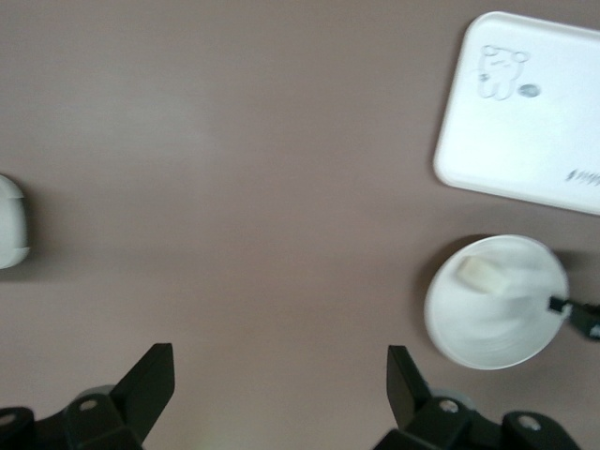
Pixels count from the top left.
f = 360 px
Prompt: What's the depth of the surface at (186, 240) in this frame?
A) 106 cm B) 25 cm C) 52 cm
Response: C

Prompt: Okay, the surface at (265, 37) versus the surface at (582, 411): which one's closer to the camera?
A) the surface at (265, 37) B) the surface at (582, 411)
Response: A

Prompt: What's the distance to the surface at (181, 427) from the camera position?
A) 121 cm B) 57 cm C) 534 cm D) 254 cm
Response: B

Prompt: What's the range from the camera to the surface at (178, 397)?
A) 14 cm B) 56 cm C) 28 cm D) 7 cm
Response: B

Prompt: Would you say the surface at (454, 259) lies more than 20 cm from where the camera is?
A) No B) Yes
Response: B

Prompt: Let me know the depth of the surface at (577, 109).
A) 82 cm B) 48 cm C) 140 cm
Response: B

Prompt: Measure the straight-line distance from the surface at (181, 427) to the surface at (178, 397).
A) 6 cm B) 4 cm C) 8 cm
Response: A

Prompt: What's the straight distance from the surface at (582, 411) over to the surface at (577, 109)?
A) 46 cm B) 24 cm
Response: A

